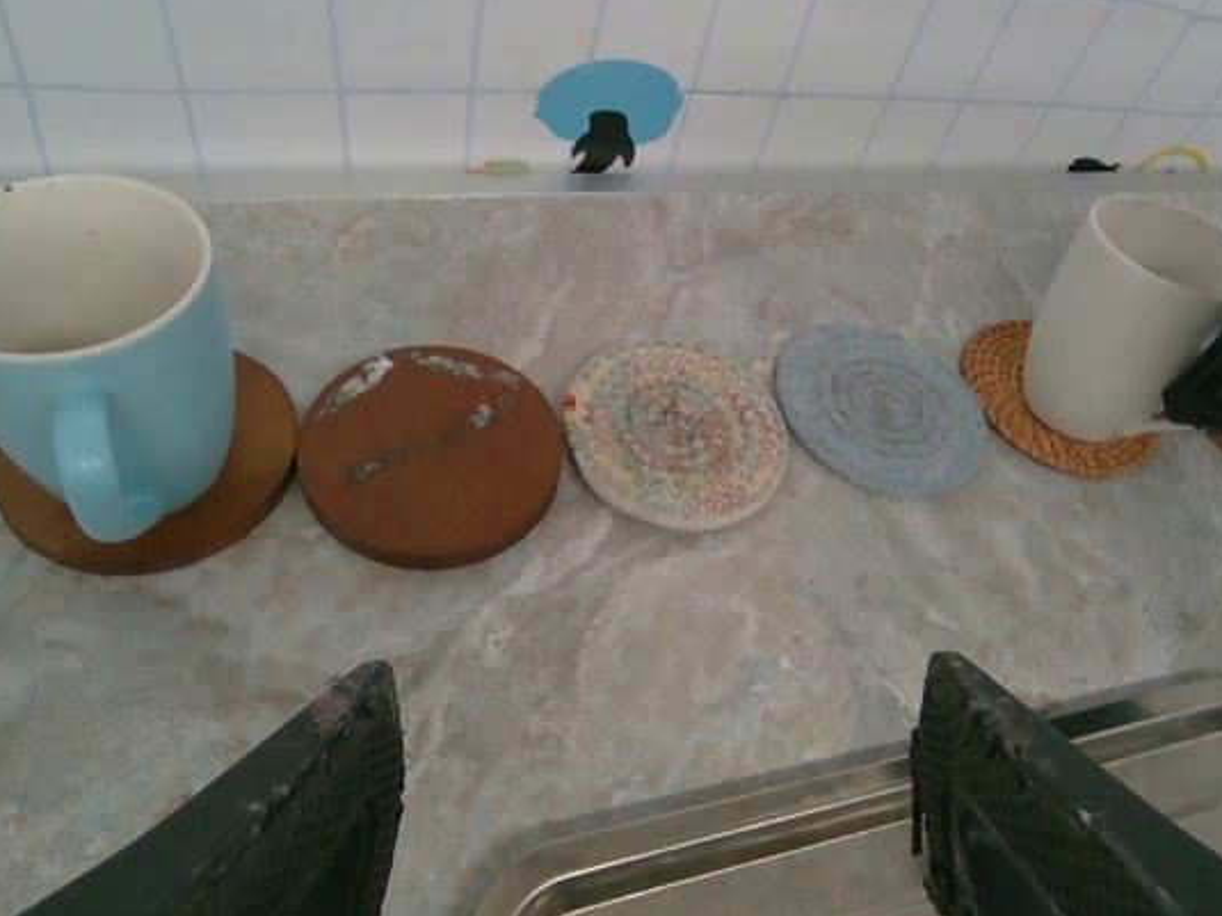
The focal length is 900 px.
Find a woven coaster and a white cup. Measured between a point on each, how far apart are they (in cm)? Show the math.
Woven coaster: at (1031, 410), depth: about 46.2 cm
White cup: at (1140, 320), depth: about 38.0 cm
Offset in the image plane: about 4.1 cm
Depth offset = 46.2 - 38.0 = 8.2 cm
Distance = sqrt(offset in the image plane^2 + depth offset^2) = sqrt(4.1^2 + 8.2^2) = 9.2 cm
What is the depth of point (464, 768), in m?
0.305
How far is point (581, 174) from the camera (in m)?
0.567
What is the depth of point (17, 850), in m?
0.266
